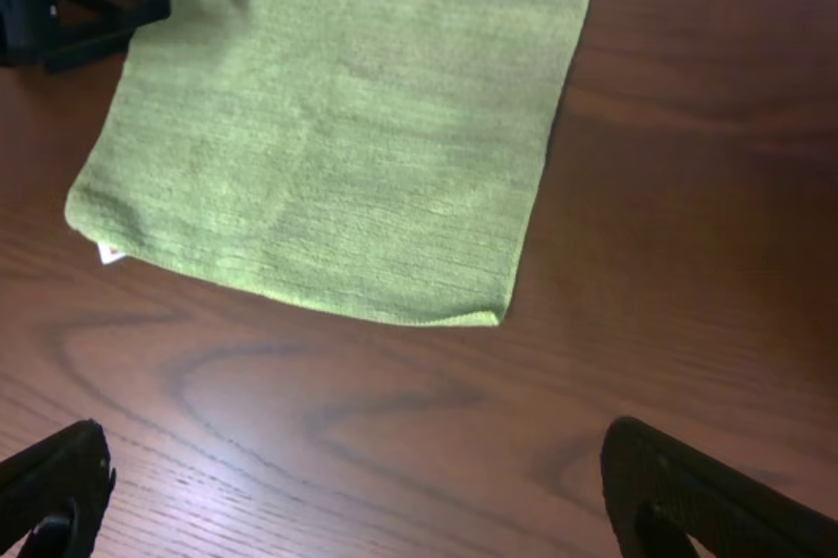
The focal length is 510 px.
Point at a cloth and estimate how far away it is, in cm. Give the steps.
Location: (312, 171)
Edges: (125, 63), (539, 172)
Size in the image = √((539 − 125)² + (172 − 63)²) = 428 px
Actual size ≈ 30.1 cm
Distance = focal length × actual size / size in the image = 510 × 30.1 / 428 = 35.9 cm
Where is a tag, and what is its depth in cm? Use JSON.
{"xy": [111, 255], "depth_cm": 35.5}
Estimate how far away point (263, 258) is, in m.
0.332
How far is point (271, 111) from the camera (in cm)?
35.0
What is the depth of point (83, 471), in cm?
8.7
